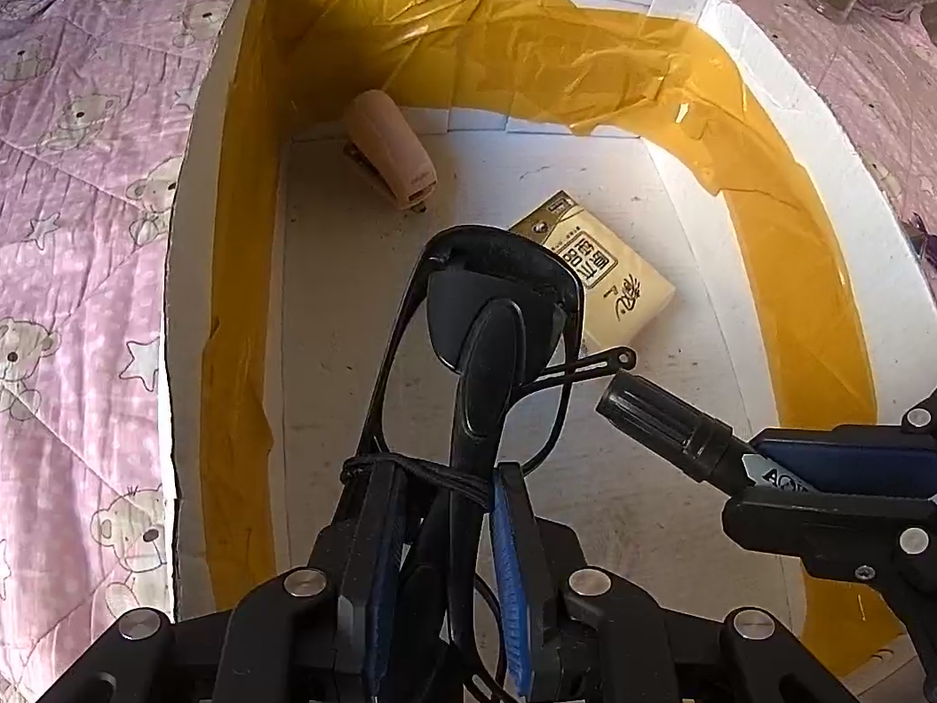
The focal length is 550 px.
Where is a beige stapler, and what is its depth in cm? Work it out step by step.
Position in the image: (392, 153)
Edge pixels: (367, 166), (417, 135)
Apparent size = √((417 − 367)² + (166 − 135)²) = 59 px
True size ≈ 2.9 cm
Distance = focal length × true size / apparent size = 550 × 2.9 / 59 = 27.0 cm
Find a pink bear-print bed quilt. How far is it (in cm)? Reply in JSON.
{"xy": [1, 287], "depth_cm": 23.5}
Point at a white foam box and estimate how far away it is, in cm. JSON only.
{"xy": [198, 232], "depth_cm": 13.8}
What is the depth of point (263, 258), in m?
0.22
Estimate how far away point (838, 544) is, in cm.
9.0
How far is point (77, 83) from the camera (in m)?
0.31
